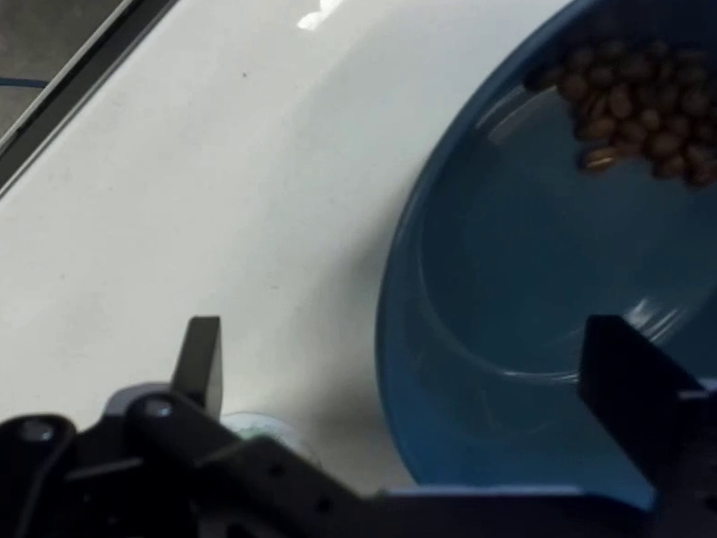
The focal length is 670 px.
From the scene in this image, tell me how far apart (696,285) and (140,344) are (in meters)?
0.195

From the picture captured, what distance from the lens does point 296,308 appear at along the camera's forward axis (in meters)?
0.232

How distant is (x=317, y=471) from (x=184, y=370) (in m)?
0.045

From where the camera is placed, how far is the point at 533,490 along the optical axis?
0.102m

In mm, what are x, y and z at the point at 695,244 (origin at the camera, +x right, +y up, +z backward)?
(116, 9, -249)

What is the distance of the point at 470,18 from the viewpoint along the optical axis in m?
0.207

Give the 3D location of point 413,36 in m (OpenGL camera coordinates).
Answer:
(0.016, 0.070, -0.204)

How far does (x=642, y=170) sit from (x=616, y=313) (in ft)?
0.180

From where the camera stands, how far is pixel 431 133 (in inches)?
8.61

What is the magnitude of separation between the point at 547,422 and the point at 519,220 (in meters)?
0.075

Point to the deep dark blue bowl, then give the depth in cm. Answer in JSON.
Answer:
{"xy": [487, 312], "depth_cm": 25.1}

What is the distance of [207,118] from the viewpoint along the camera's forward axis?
0.197m

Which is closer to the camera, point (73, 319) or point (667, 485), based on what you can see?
point (667, 485)

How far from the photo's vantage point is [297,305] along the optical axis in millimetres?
231

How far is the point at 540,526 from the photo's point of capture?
9.3 cm

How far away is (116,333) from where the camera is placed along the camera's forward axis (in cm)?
21.8

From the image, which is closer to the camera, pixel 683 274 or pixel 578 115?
pixel 578 115

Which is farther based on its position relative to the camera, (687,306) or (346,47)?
(687,306)
